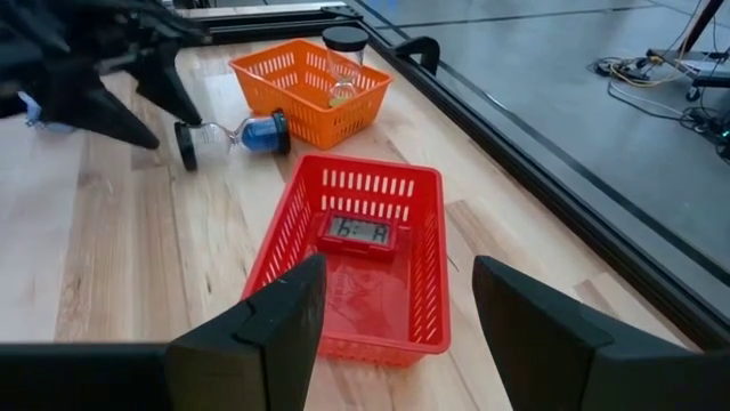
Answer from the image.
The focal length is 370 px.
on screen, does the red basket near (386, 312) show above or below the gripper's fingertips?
below
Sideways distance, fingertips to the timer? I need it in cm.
left: 1.8cm
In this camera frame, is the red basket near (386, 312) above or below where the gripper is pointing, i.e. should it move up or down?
down
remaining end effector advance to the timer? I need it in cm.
17.4cm
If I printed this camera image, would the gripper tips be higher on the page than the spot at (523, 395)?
yes
